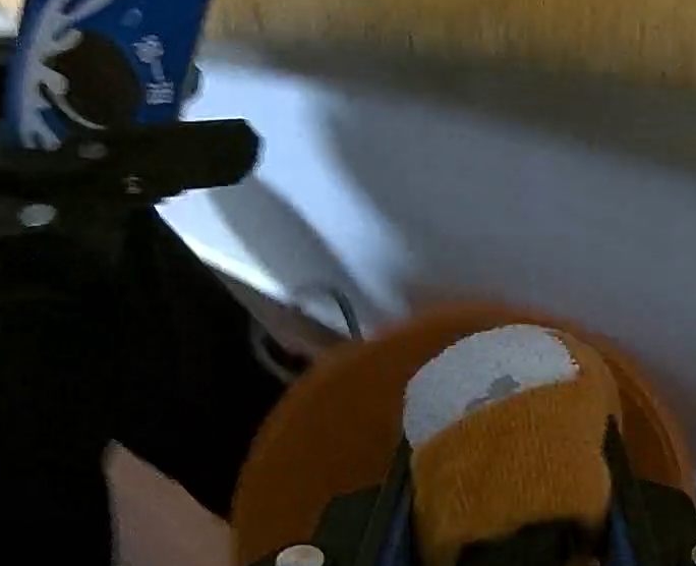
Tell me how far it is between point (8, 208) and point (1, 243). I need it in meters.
0.010 m
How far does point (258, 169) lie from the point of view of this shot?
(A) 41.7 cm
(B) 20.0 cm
(A)
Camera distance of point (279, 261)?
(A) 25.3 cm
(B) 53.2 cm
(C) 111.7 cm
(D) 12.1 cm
(B)
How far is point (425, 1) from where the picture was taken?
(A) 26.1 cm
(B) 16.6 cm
(B)
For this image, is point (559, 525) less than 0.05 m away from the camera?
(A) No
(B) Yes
(A)
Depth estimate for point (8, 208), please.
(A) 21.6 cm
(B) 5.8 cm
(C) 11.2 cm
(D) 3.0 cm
(C)
